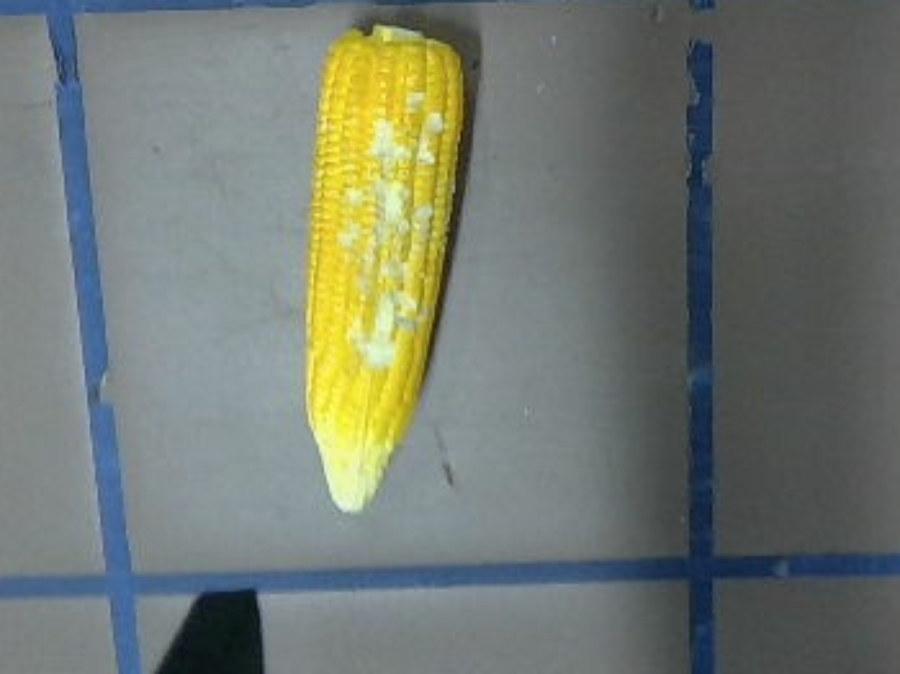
The separation between the fingertips and the corn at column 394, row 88 measures 271 millimetres.
